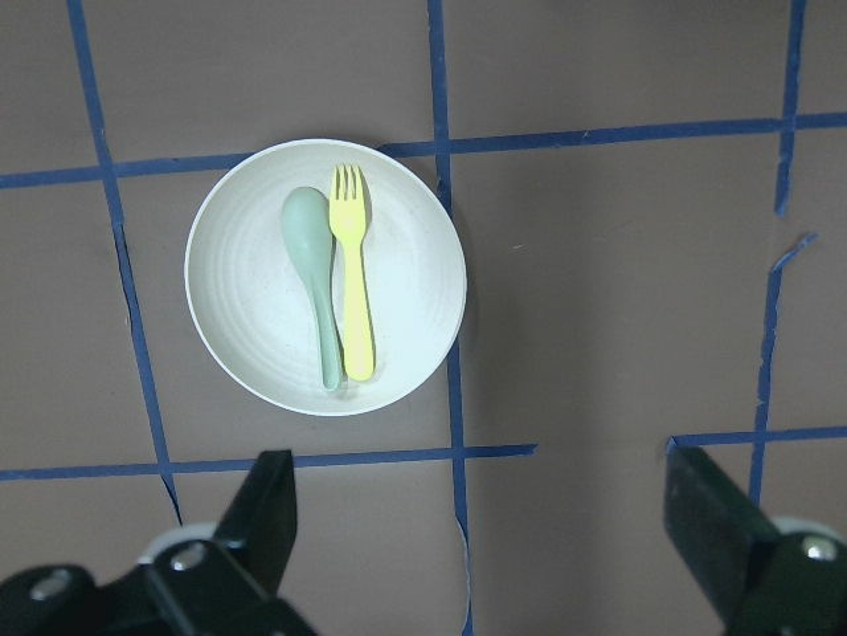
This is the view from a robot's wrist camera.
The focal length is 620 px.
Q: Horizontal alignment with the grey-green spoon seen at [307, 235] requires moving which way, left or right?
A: Left
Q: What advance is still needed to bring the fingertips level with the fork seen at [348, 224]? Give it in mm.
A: 286mm
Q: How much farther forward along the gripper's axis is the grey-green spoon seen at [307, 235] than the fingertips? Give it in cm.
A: 28.4cm
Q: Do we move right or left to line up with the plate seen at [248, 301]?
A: Left
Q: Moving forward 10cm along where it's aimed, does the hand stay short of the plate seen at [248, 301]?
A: Yes
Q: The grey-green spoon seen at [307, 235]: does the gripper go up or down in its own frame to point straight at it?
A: Up
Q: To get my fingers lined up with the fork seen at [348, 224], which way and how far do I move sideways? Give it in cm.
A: Left: 7.8cm
